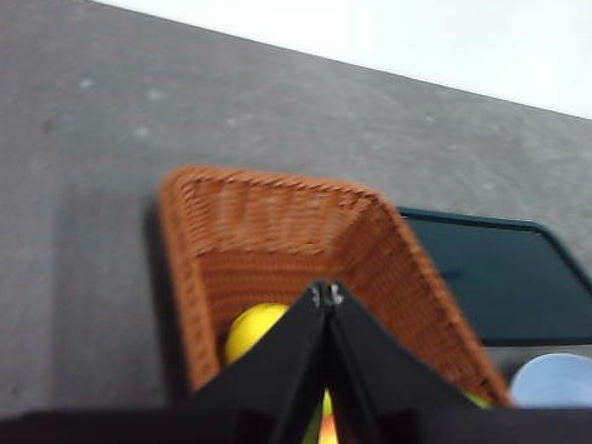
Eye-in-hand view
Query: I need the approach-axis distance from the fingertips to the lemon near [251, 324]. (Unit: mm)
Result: About 173 millimeters, forward only.
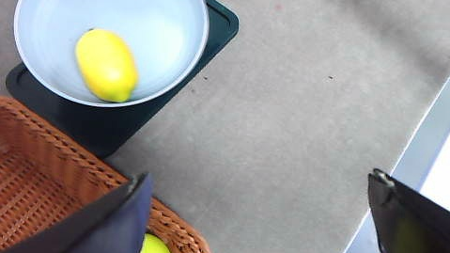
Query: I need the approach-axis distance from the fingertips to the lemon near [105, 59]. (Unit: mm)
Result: About 345 millimeters, forward only.
